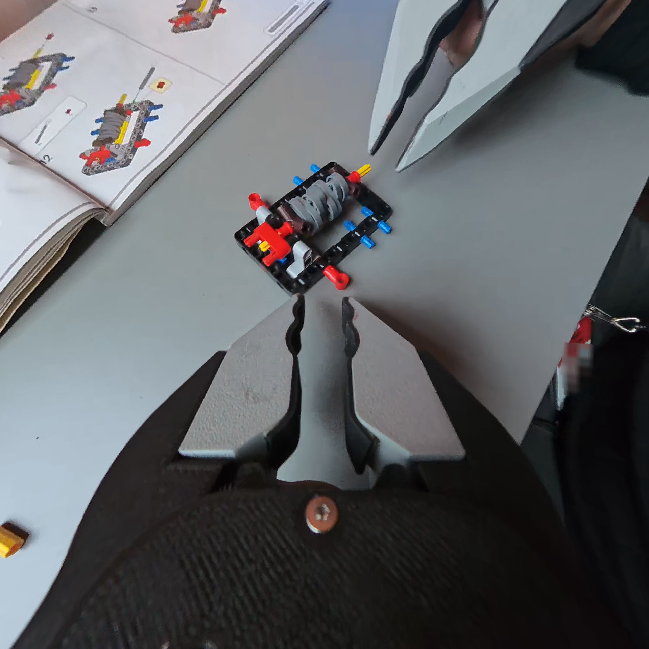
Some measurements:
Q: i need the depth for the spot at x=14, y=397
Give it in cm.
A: 15.3
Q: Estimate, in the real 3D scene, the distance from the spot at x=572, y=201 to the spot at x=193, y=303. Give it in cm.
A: 26.0
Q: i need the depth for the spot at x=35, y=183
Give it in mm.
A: 170
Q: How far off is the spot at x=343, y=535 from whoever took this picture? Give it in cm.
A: 4.7
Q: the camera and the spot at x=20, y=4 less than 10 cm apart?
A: no
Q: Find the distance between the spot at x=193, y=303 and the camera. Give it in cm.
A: 16.8
